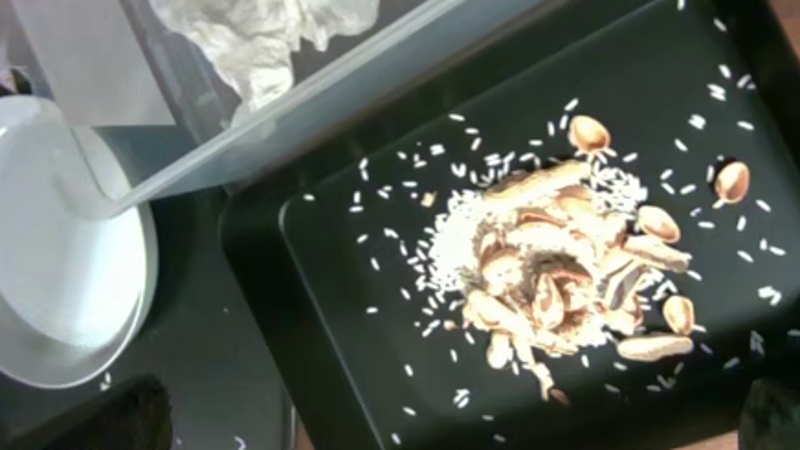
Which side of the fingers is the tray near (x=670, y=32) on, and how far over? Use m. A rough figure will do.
Should be 0.10 metres to the right.

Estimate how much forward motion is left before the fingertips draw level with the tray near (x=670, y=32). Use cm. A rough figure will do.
That'd be 20 centimetres.

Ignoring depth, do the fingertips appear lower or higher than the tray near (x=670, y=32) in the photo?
In the photo, the fingertips appear lower than the tray near (x=670, y=32).

